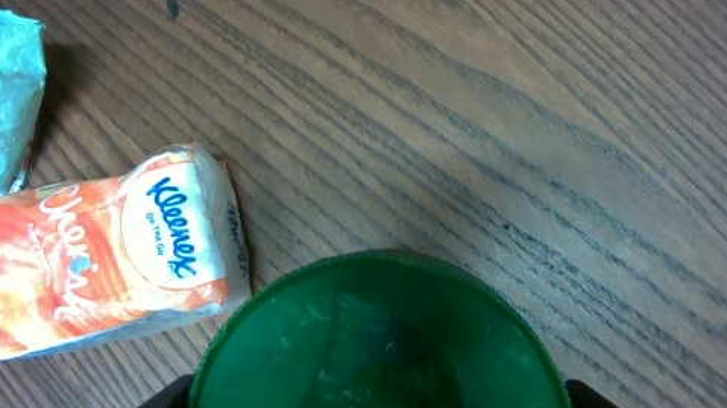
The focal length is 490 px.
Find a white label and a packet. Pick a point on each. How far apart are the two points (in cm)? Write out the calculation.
White label: pixel (166, 226), depth ≈ 14.0 cm
Packet: pixel (116, 261), depth ≈ 14.0 cm
Gap across the image ≈ 1.8 cm
Depth gap = 14.0 - 14.0 = 0.0 cm
Distance = √(gap across the image² + depth gap²) = √(1.8² + 0.0²) = 1.8 cm
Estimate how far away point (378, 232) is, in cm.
16.6
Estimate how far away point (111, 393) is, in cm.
16.9
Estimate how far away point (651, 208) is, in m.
0.159
